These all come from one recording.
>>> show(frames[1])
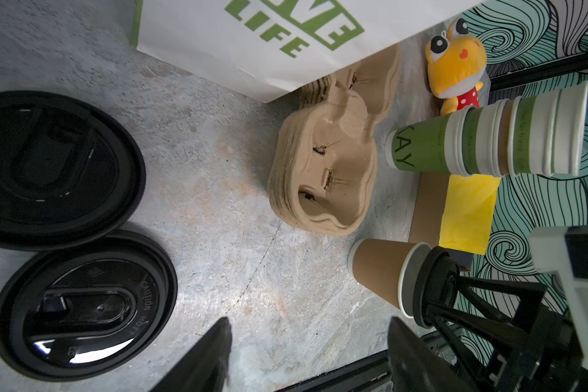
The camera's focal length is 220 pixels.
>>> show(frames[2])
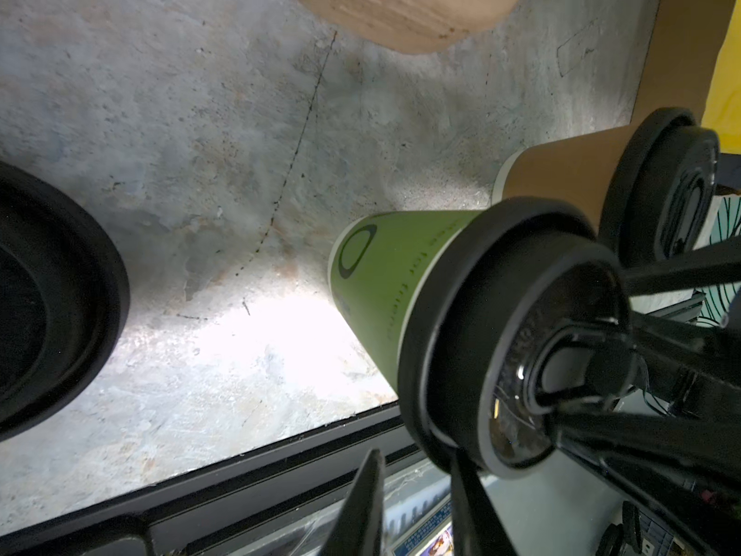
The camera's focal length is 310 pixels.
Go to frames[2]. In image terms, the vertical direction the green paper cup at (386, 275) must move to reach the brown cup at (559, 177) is up.
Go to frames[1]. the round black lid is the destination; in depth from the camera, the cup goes closer
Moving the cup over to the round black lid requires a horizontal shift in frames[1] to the left.
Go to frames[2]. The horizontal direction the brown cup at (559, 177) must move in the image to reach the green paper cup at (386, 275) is left.
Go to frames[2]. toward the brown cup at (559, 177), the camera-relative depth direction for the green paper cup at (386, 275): farther
